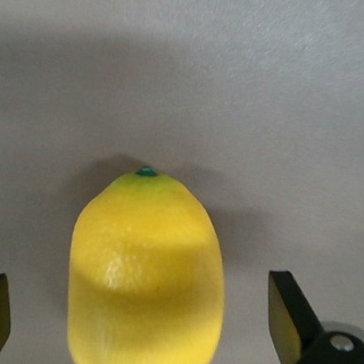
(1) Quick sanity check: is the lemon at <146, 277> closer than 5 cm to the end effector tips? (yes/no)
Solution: Yes.
